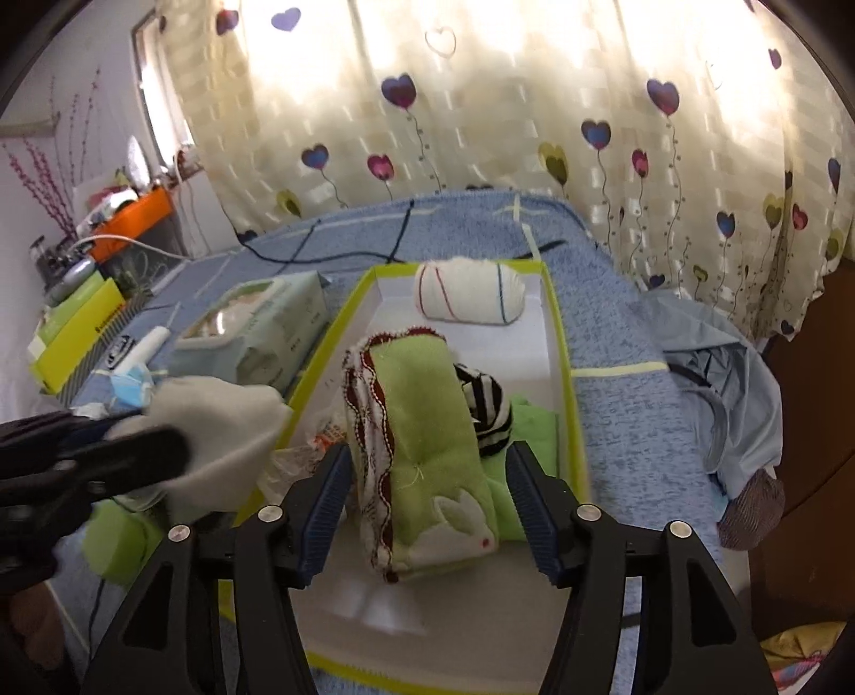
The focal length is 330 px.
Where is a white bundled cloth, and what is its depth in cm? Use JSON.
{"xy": [464, 290], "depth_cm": 22.5}
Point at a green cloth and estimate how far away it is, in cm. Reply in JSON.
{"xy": [437, 466], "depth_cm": 12.5}
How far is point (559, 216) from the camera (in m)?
0.379
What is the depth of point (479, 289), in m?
0.221
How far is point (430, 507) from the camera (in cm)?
11.6
